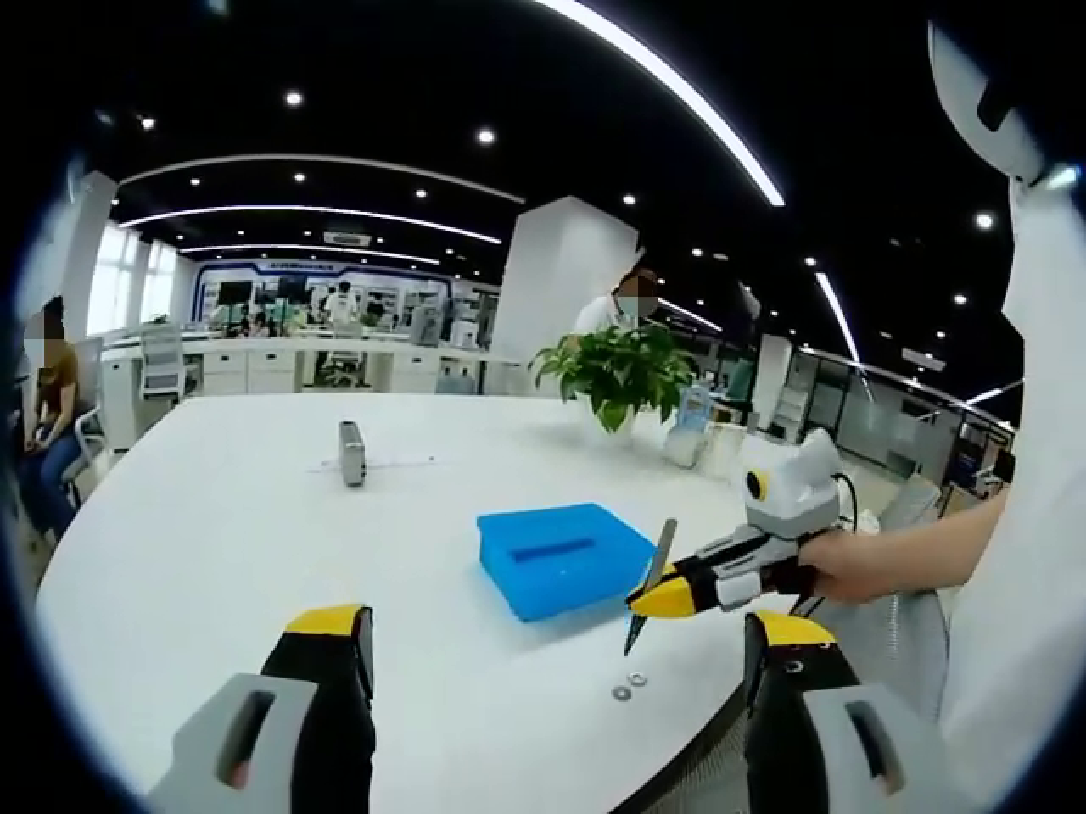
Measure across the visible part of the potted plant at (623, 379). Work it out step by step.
True size ~ 33.2 cm
Endpoints: (560, 391), (688, 367)
Apparent size = sqrt((688 - 560)**2 + (391 - 367)**2) = 130 px
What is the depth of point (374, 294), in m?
5.040
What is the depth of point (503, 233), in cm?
466.8
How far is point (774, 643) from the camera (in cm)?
7.6
